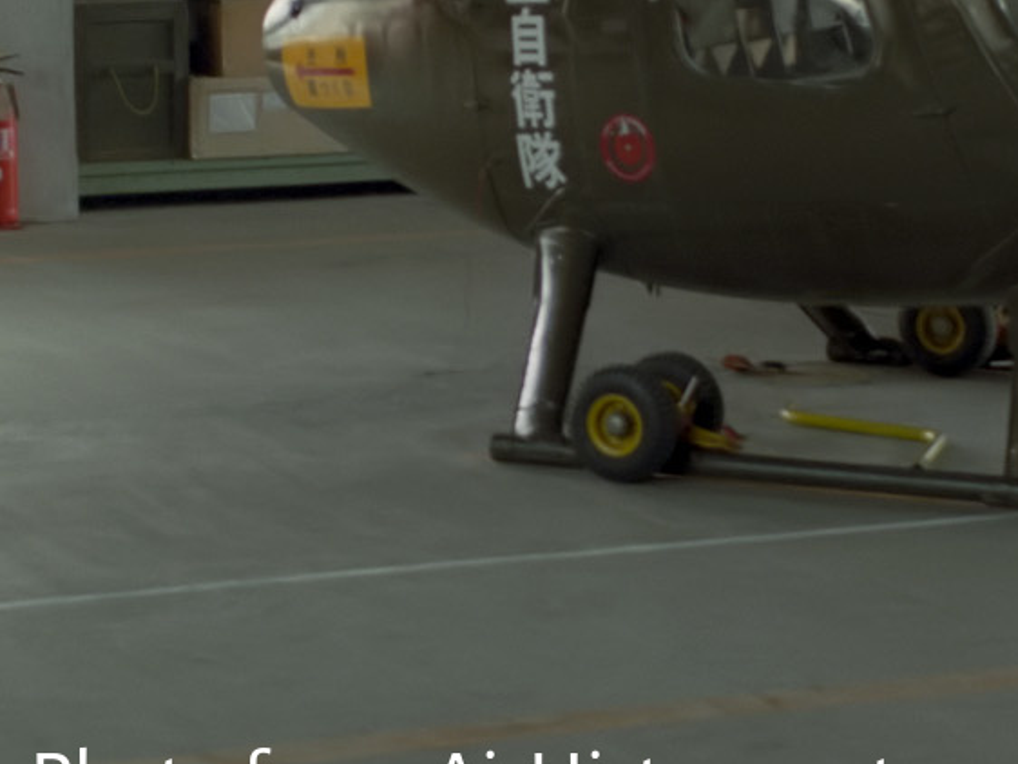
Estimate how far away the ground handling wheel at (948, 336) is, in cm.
974.2
